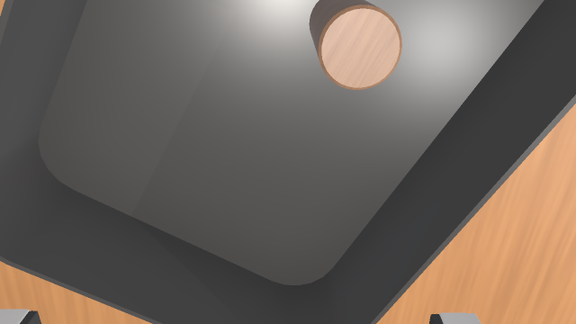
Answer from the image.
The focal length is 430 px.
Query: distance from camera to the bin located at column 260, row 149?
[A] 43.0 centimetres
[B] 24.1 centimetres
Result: B
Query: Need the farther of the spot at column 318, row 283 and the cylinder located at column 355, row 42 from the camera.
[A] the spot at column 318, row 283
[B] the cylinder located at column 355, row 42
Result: A
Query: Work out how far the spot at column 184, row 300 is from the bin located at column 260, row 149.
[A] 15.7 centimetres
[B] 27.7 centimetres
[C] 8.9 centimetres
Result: C
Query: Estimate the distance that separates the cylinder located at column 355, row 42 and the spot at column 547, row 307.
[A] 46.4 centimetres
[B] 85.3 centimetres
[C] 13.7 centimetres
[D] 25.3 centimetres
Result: D
